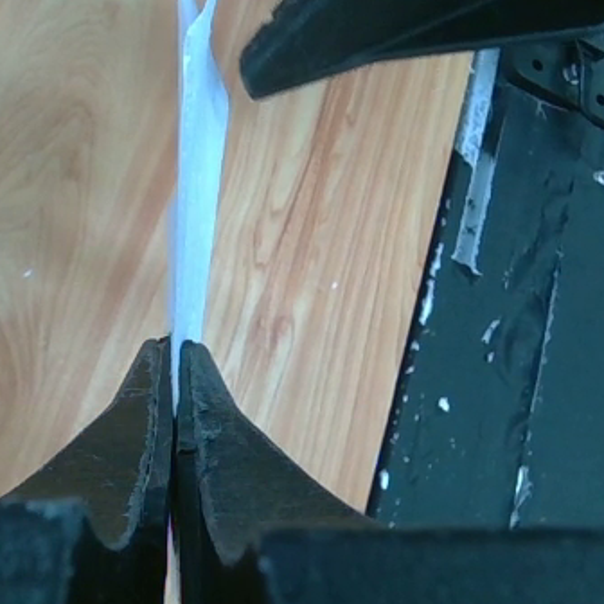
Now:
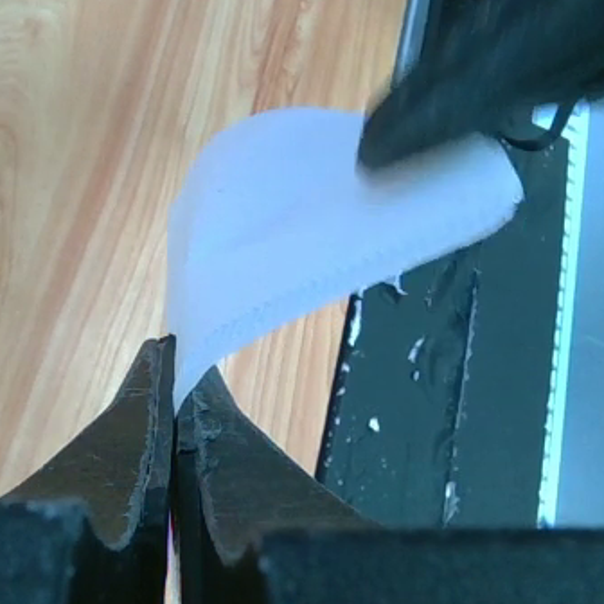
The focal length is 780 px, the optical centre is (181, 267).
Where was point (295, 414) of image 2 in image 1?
[362, 389]
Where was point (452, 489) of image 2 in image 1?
[524, 474]
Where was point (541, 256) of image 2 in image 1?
out of view
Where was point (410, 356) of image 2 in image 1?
[484, 337]
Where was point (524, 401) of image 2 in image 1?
out of view
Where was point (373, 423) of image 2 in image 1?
[442, 402]
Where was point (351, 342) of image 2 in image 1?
[422, 320]
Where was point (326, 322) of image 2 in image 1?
[396, 298]
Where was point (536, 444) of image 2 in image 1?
out of view
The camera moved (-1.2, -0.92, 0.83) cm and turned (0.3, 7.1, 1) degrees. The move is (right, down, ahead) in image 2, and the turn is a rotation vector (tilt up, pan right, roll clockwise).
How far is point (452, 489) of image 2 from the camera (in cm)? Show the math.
In image 1: (524, 474)
Lens distortion: small
Without the rotation = (524, 474) rotated by (-0.3, -7.1, -1) degrees = (418, 464)
Parallax in x = 418 - 452 = -34 px
Pixels from centre = 418 - 181 = 237 px
Depth = (focal length · move right - pixels from centre · move ahead) / parallax = (780 · (-1.2) - 237 · 0.83) / (-34) = (-936 - 196.71) / (-34) = -1132.71 / (-34) = 33.3 cm
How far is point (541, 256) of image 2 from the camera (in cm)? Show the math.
In image 1: out of view, so can't triangulate
Estimated depth ≈ 40.1 cm
